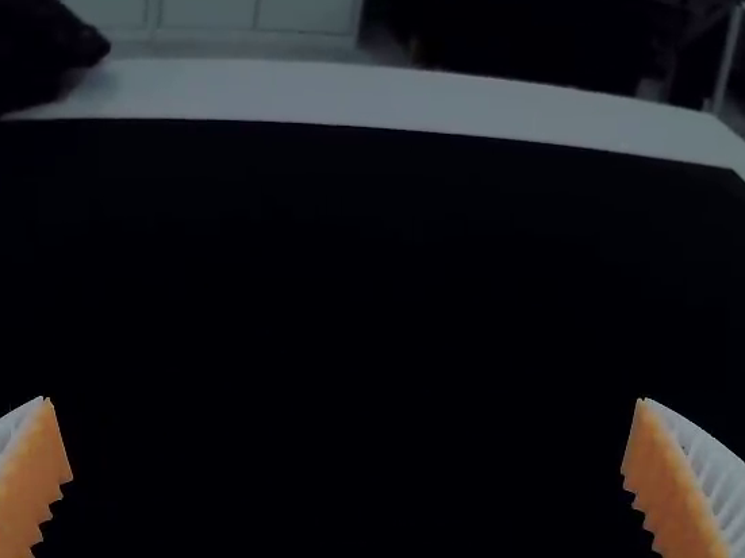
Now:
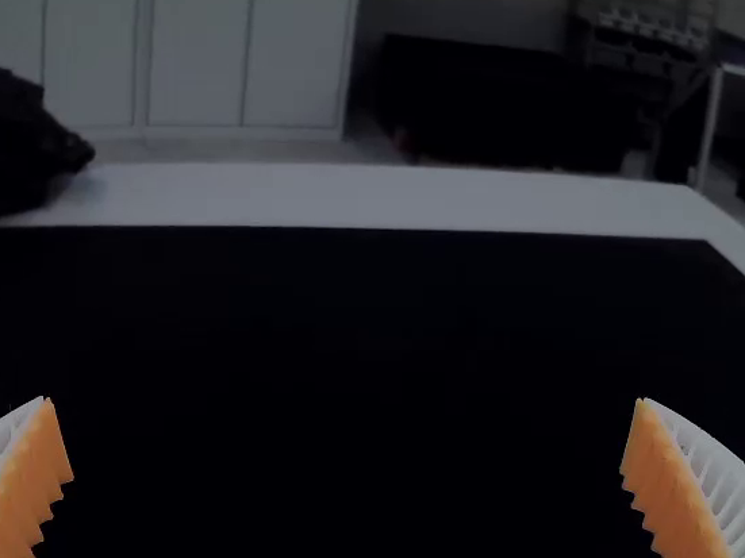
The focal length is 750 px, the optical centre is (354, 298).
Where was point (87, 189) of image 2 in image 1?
[101, 84]
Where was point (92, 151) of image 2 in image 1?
[107, 45]
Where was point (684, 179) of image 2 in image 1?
[700, 108]
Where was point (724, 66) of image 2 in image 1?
[742, 5]
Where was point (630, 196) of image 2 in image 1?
[654, 118]
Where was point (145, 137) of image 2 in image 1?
[157, 38]
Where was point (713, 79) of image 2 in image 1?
[732, 16]
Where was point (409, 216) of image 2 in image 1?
[432, 120]
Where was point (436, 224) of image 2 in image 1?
[460, 130]
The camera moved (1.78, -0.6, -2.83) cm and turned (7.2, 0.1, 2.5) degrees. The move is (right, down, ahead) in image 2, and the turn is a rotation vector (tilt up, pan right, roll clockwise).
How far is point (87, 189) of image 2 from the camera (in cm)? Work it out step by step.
In image 1: (101, 84)
Lens distortion: too large to triangulate
Estimated depth ≈ 92.4 cm
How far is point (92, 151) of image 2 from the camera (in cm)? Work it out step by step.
In image 1: (107, 45)
Lens distortion: too large to triangulate
Estimated depth ≈ 95.1 cm
